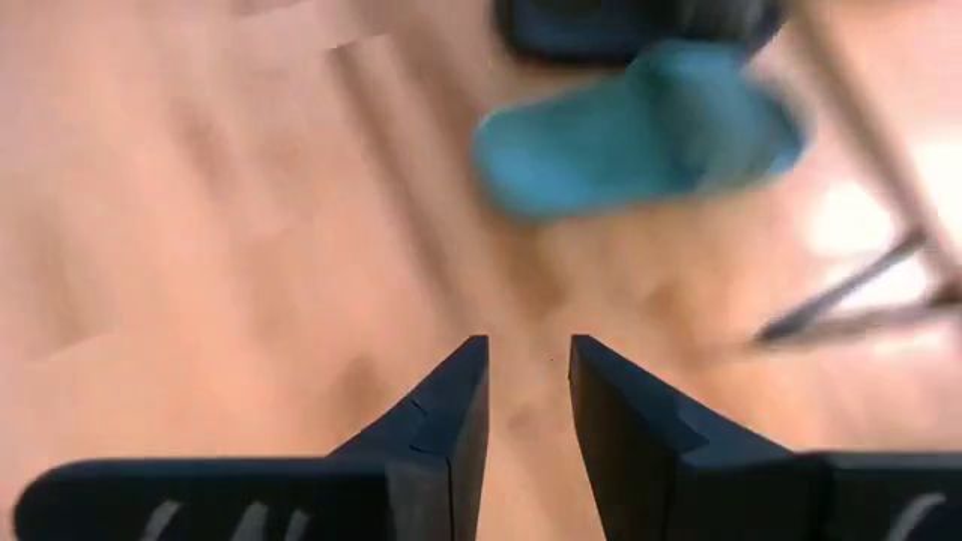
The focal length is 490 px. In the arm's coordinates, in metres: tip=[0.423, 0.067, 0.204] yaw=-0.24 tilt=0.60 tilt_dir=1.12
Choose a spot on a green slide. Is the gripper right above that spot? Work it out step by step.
Green slide: at (639, 128)
Where the gripper would land: (463, 376)
Error right in the image ≈ 0.121 m
Error up in the image ≈ 0.174 m
Image right, in the arm's axes = (cos(yaw), sin(yaw)) = (cos(-0.24), sin(-0.24)) = (0.971, -0.238)
Image up, in the arm's axes = (-sin(yaw), cos(yaw)) = (0.238, 0.971)
Move = error right × image right + error up × image up = 0.121 × (0.971, -0.238) + 0.174 × (0.238, 0.971) = (0.159, 0.140) m
Goal = tip + move = (0.423, 0.067) + (0.159, 0.140) = (0.582, 0.207) m
Distance to move = √(0.159² + 0.140²) = 0.212 m
Lined up (within 0.02 m)? 0.212 ≥ 0.02, so no
